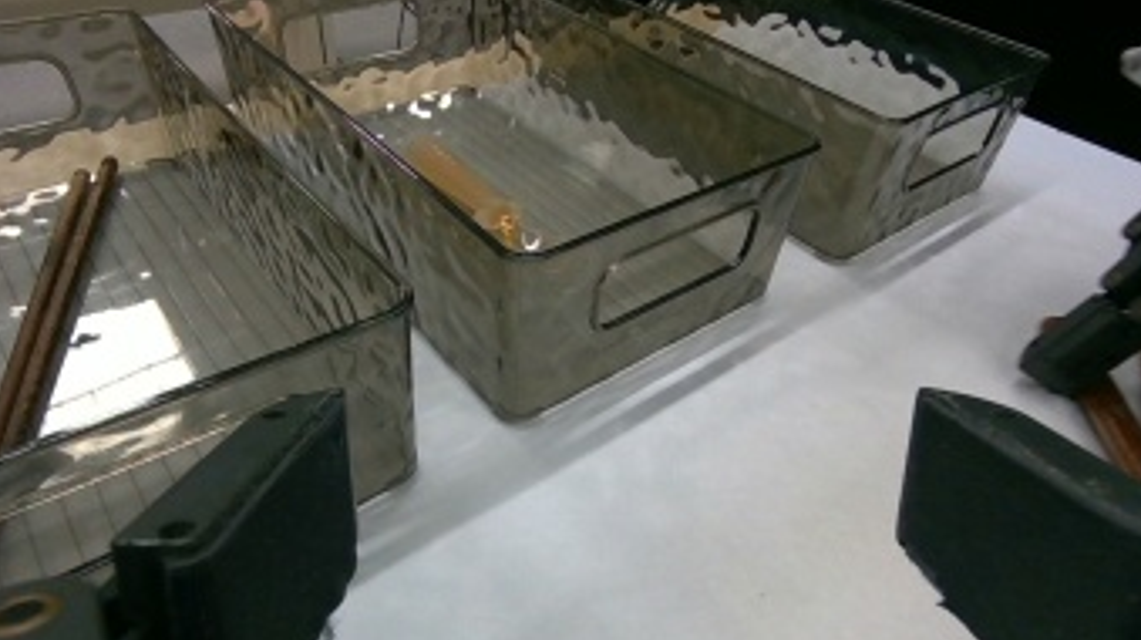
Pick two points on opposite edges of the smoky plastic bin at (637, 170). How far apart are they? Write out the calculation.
Real span ≈ 27.0 cm
Edges: (224, 54), (727, 312)
Span in pixels = √((727 - 224)² + (312 - 54)²) = 565 px
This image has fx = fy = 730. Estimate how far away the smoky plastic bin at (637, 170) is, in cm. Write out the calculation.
Distance = focal length · real span / span in pixels = 730 · 27.0 / 565 = 34.9 cm
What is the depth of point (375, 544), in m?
0.233
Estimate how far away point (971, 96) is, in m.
0.341
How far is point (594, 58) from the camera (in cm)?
37.4
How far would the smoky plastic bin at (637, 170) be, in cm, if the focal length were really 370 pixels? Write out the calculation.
Distance = focal length · real span / span in pixels = 370 · 27.0 / 565 = 17.7 cm
